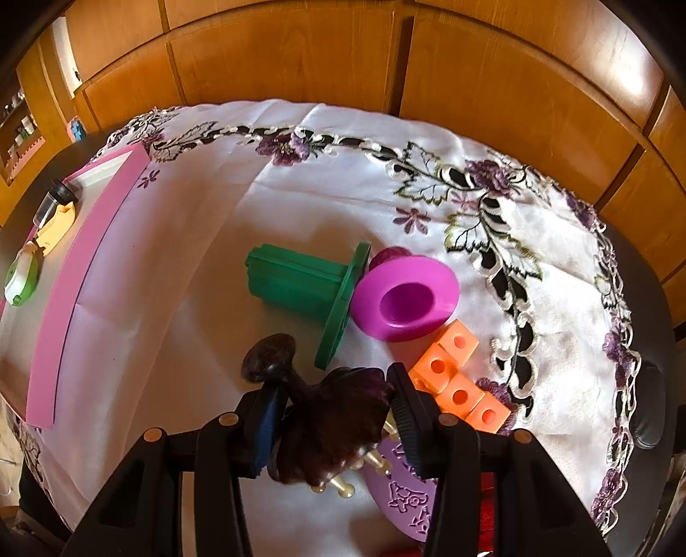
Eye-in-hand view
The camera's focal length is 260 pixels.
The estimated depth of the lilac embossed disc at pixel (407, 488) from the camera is 90 millimeters.
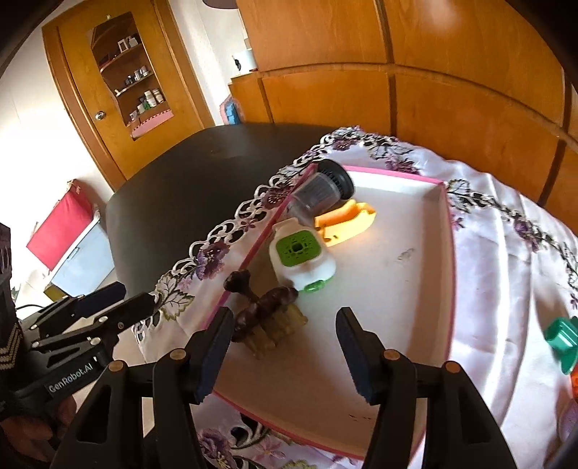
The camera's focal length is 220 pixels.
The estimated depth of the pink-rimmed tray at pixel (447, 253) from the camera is 171 millimeters.
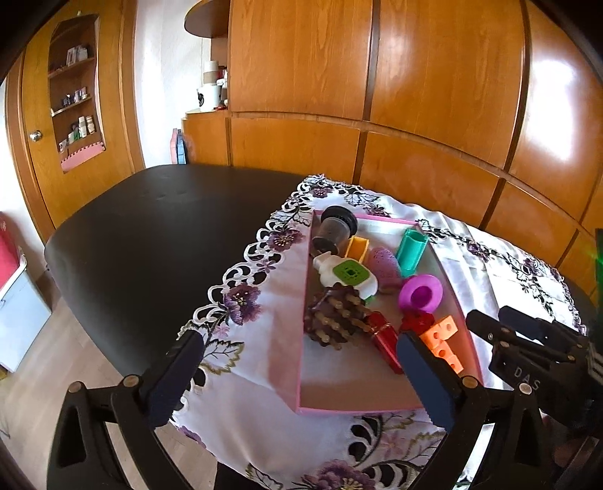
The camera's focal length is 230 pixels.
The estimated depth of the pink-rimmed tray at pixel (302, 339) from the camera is 207 millimeters.
